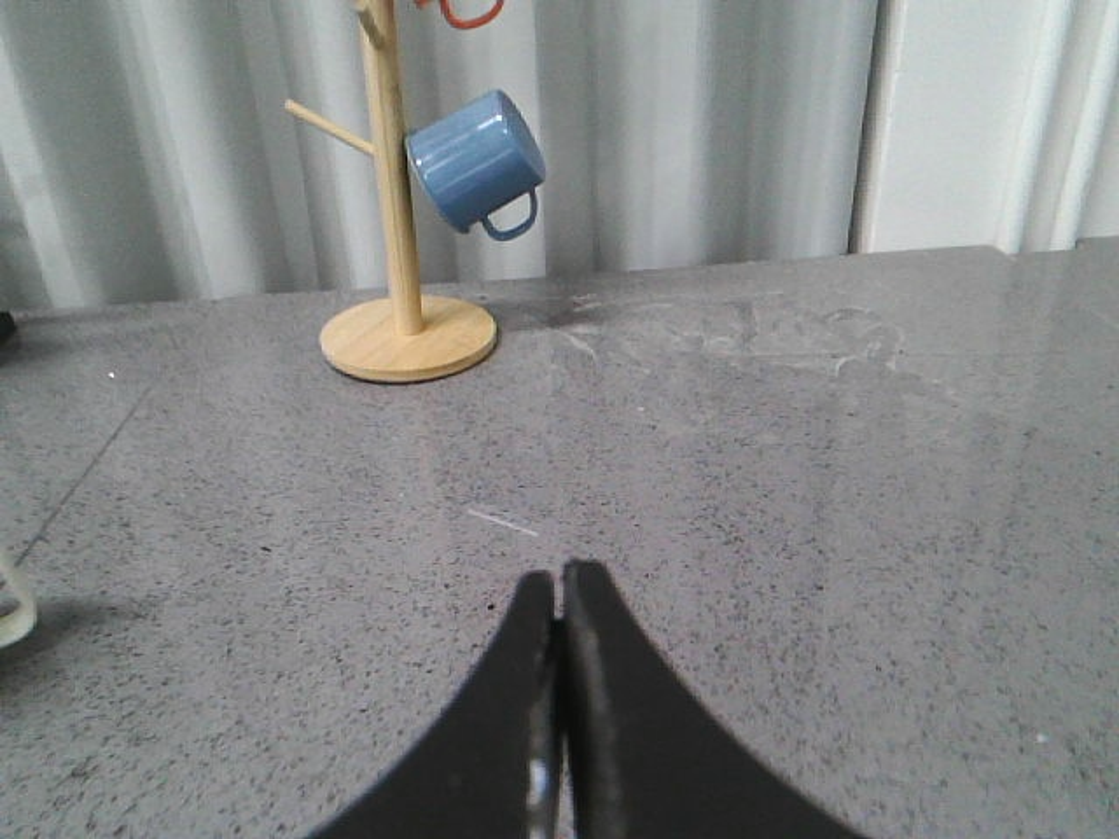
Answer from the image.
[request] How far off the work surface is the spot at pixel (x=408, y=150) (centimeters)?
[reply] 14.5 cm
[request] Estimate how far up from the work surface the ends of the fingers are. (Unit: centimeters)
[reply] 17.0 cm
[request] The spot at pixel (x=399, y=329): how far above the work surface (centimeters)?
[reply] 2.0 cm
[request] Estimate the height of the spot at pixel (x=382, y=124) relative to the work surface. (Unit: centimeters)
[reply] 16.1 cm
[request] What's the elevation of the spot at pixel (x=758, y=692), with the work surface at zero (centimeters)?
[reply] 0.0 cm
